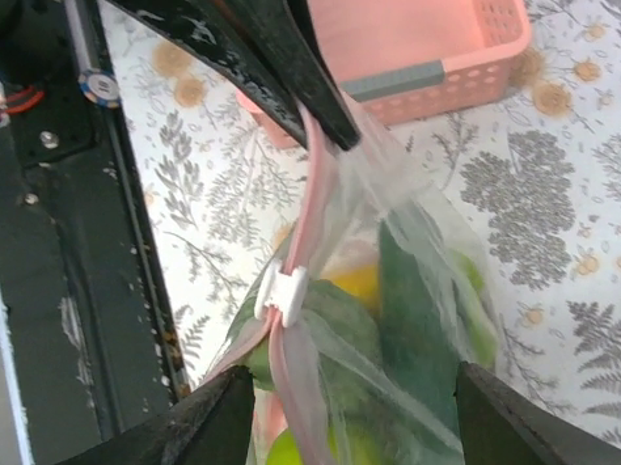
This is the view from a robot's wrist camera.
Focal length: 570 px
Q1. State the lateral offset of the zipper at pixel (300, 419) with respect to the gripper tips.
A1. left: 1.3 cm

